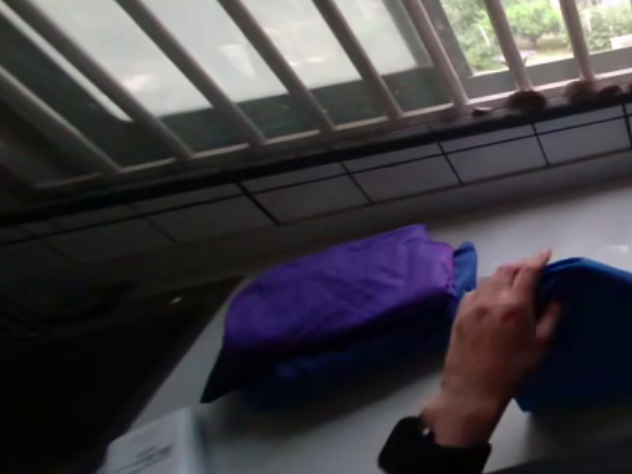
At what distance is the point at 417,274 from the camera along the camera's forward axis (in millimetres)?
544

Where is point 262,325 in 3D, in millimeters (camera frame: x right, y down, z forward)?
(-44, 114, 573)

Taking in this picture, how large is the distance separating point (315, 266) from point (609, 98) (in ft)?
1.653

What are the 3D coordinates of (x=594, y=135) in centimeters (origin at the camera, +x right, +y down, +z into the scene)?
(38.4, -21.4, 65.0)

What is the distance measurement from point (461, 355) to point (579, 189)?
47.8 cm

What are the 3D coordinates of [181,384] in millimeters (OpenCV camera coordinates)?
(-129, 219, 718)

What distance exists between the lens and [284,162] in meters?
0.836

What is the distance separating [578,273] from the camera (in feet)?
1.112

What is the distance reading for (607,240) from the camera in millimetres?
642

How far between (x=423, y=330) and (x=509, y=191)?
363mm

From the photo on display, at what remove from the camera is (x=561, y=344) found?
0.356 meters

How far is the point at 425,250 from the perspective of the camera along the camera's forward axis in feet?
1.893

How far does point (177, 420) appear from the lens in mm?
629

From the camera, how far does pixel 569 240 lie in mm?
672

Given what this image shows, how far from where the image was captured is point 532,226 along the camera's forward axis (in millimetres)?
708
